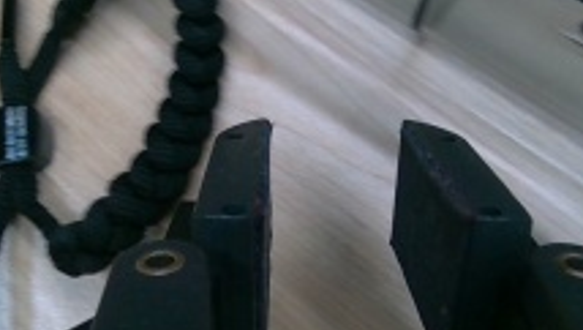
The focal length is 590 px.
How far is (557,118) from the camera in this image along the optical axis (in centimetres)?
13.2

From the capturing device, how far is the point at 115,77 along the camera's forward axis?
138 mm

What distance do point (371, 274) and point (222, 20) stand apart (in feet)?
0.220

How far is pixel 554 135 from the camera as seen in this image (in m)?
0.131

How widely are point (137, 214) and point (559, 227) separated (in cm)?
8.7

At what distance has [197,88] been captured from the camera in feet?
0.427

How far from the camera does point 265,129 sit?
95 millimetres

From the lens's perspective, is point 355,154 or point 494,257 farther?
point 355,154

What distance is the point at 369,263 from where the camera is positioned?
123 mm

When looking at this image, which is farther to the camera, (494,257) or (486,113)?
(486,113)

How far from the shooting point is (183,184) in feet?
0.411

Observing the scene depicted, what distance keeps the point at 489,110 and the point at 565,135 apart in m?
0.017

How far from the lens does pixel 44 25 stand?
0.466ft

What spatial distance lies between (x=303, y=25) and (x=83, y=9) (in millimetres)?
53

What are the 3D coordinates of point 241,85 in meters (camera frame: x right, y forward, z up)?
(-0.012, 0.136, 0.018)

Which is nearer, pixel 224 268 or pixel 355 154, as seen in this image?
pixel 224 268

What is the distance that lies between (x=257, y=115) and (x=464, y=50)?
50 mm

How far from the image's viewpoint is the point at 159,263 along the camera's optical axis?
7.0cm

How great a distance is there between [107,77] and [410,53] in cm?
7.1

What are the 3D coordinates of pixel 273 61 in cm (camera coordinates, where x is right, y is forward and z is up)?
(-0.4, 13.8, 2.4)

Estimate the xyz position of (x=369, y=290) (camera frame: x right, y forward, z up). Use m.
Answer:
(0.016, 0.122, -0.025)
